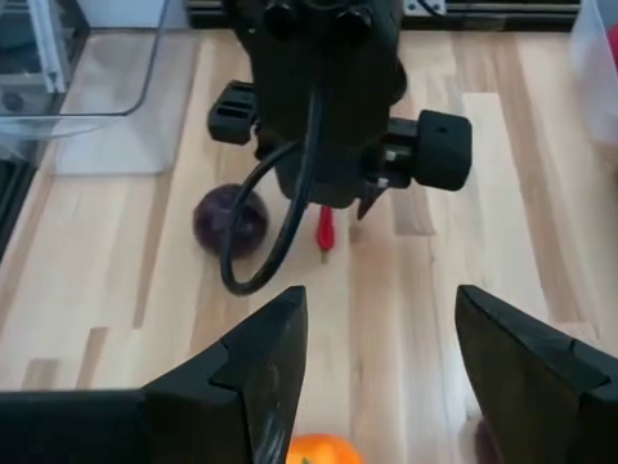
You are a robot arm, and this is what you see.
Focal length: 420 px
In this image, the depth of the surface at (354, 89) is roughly 6.8 inches.
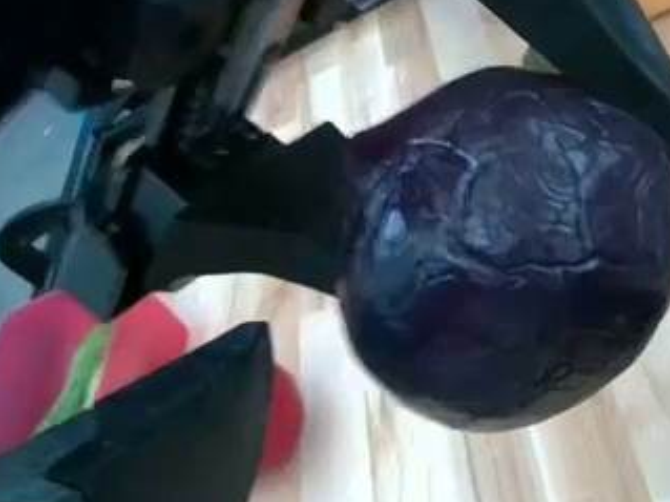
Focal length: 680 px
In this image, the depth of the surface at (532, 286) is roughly 3.6 inches.
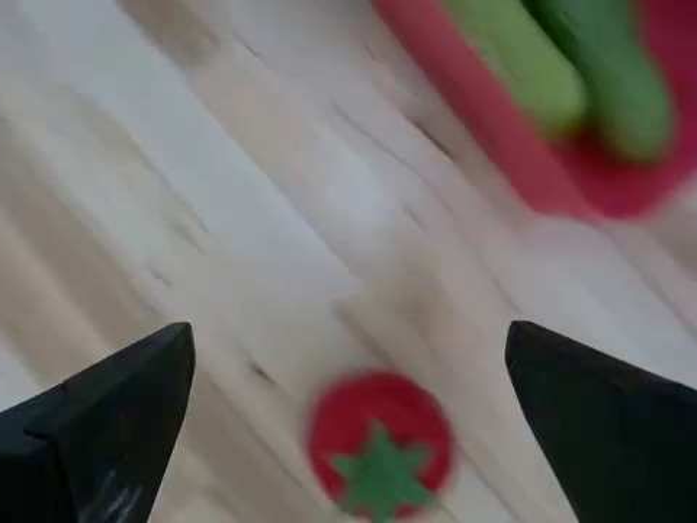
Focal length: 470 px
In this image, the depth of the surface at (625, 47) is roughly 8.7 inches.
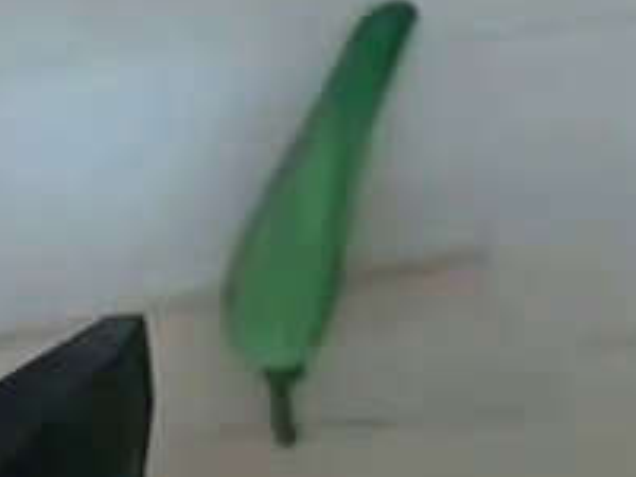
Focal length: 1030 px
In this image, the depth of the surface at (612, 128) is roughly 6.0 inches.
